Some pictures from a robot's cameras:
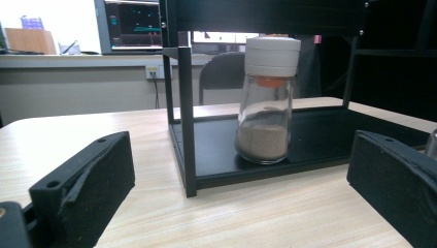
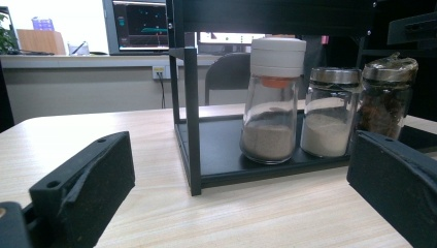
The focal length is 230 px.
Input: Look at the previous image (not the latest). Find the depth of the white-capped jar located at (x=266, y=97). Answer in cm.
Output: 30.3 centimetres
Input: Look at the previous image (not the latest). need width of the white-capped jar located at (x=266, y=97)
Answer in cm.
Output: 7.3 centimetres
